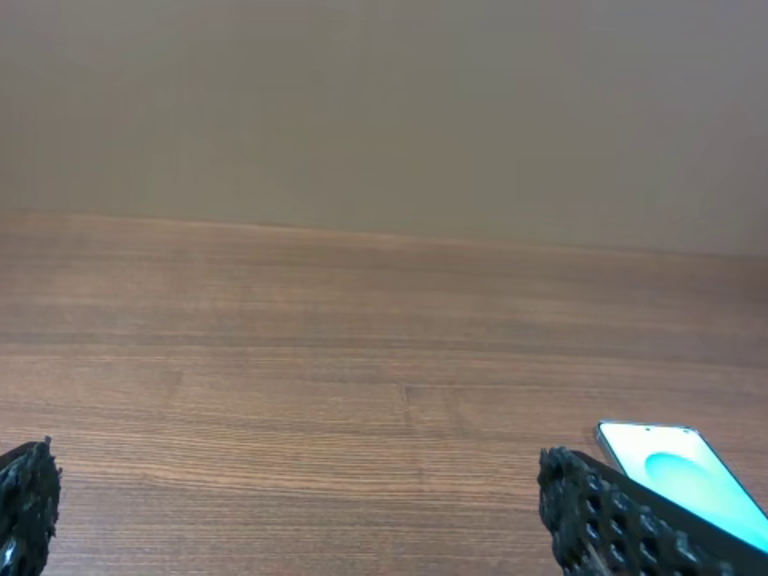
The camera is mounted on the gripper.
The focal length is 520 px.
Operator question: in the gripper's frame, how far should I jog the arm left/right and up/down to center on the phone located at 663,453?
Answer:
Right 23.0cm / down 17.0cm
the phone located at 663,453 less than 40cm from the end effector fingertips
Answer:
Yes
